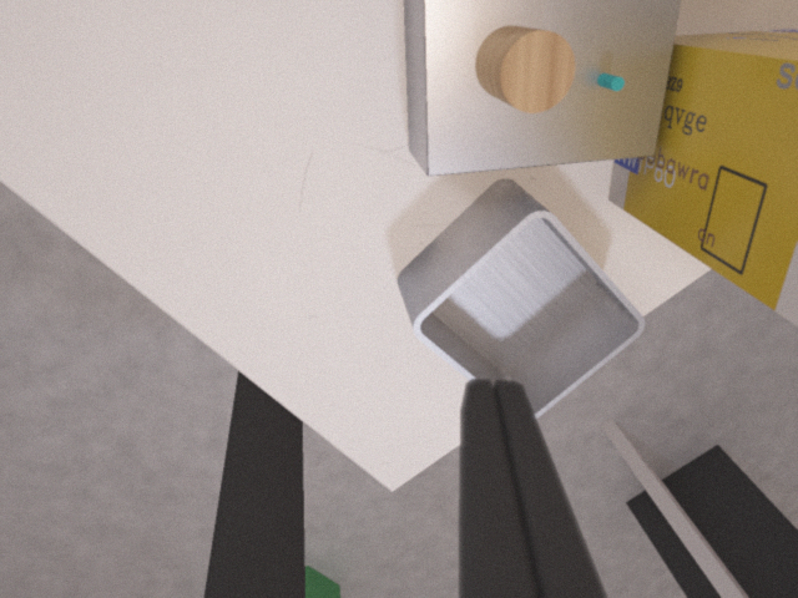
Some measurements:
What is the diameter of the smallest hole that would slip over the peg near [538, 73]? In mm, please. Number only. 23
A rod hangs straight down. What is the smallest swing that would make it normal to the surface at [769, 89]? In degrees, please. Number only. 90
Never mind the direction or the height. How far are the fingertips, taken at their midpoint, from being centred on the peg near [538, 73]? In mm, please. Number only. 56
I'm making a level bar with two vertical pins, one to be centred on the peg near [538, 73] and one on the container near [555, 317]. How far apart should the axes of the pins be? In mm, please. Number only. 105
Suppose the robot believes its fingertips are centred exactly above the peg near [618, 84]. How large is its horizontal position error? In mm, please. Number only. 83
